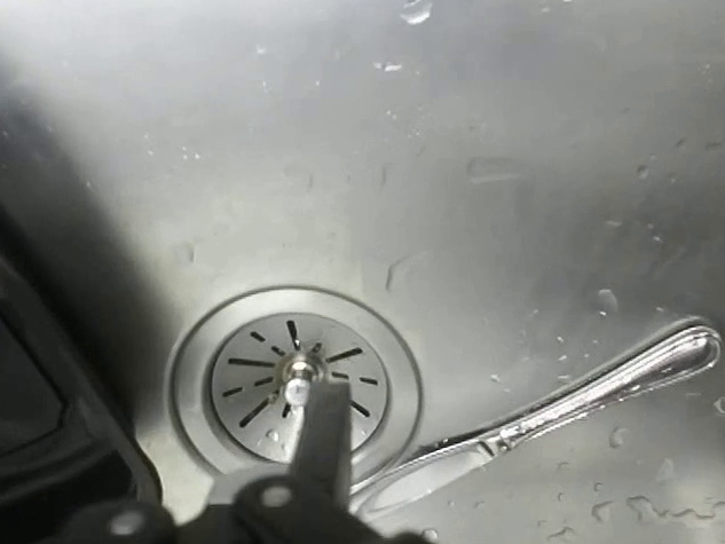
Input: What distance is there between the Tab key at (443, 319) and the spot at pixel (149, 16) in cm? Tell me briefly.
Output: I don't see any Tab key in this image.
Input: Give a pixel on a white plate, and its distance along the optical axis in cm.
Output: No white plate in view, so I can't say.
Input: Based on this photo, what's the distance between the knife at (601, 389) and the spot at pixel (255, 88) in cm? Tell me briefly.
Output: They're about 20cm apart.
